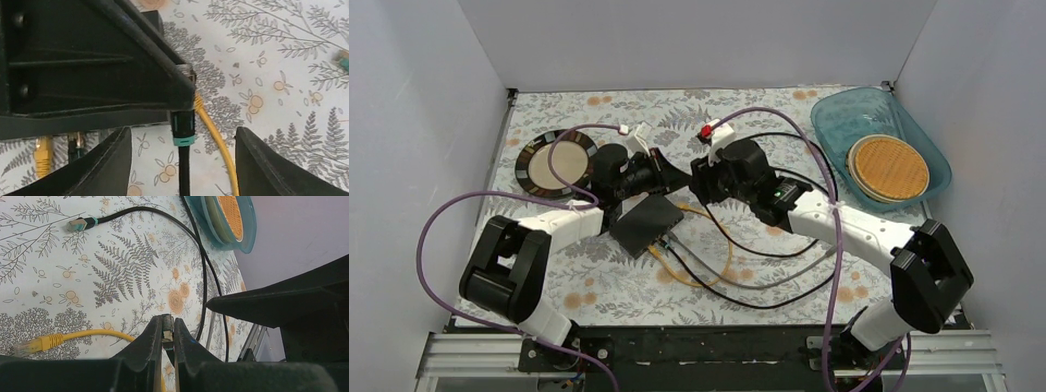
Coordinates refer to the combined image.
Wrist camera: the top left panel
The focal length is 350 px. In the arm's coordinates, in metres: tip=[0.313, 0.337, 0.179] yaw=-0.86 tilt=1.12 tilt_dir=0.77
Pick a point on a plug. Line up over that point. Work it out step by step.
Plug: at (182, 125)
Going straight down, the gripper lands at: (191, 143)
Error right in the image ≈ -0.003 m
Error up in the image ≈ 0.009 m
Image right, in the arm's axes = (cos(yaw), sin(yaw)) = (cos(-0.86), sin(-0.86)) = (0.652, -0.758)
Image up, in the arm's axes = (-sin(yaw), cos(yaw)) = (0.758, 0.652)
Move = error right × image right + error up × image up = -0.003 × (0.652, -0.758) + 0.009 × (0.758, 0.652) = (0.005, 0.008) m
New position = tip + move = (0.313, 0.337) + (0.005, 0.008) = (0.318, 0.345) m
Distance to move = √(0.005² + 0.008²) = 0.009 m
Lined up before moving (within 0.02 m)? 0.009 < 0.02, so yes
